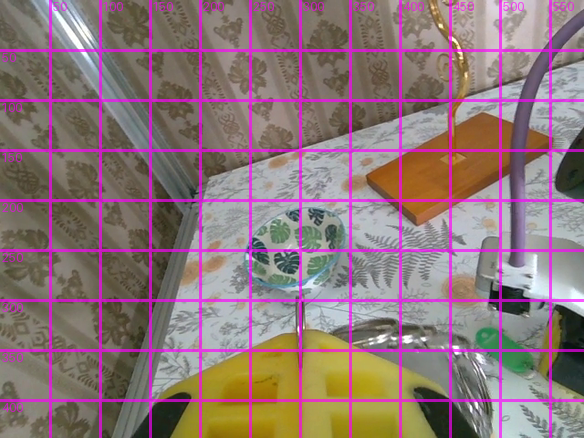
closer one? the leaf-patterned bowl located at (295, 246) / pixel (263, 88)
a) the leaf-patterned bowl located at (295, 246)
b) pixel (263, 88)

a

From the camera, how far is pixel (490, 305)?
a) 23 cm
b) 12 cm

a

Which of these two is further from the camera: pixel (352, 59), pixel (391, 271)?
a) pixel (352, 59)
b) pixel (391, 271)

a

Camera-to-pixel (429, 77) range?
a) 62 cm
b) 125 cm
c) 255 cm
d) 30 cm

a

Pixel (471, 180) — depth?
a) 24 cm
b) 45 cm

b

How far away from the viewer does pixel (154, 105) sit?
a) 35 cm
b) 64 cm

b

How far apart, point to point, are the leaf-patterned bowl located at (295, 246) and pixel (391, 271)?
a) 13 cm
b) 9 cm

a

